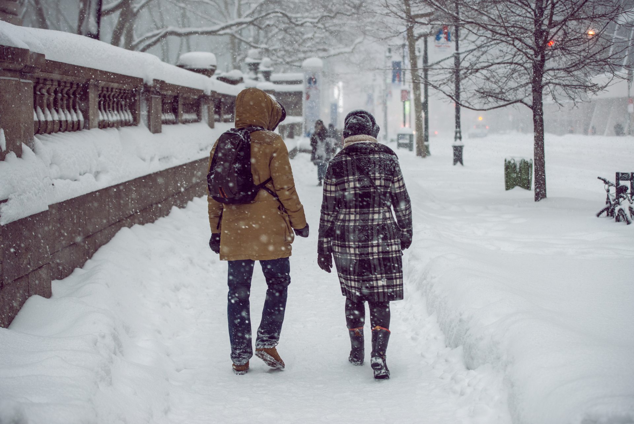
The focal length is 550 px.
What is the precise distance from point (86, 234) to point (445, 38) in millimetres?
19851

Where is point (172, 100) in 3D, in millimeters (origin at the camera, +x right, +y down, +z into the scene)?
(-2497, -1922, 9406)

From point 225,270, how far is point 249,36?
1270 inches

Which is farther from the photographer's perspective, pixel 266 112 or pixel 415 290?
pixel 415 290

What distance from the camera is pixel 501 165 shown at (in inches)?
900

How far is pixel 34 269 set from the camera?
154 inches

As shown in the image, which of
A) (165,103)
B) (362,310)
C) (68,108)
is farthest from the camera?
(165,103)

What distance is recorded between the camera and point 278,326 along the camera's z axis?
4.05 metres

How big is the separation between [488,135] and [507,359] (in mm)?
66406

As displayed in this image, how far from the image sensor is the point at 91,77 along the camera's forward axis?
5422 millimetres

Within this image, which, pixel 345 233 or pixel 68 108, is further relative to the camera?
pixel 68 108

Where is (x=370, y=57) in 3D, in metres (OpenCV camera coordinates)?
(3.74, -10.80, 38.25)

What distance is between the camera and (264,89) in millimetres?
25500

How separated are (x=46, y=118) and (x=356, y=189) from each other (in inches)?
111

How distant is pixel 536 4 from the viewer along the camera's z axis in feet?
33.9

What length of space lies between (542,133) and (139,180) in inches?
323

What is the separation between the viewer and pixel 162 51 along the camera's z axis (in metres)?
35.2

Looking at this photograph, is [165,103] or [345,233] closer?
[345,233]

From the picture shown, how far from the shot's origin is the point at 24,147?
13.2 feet

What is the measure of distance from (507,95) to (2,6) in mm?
9387

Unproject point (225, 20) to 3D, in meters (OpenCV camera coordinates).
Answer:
(-5.62, -11.77, 33.56)

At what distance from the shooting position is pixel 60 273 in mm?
4578

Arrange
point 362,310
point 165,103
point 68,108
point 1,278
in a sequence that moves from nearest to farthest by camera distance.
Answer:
point 1,278 < point 362,310 < point 68,108 < point 165,103
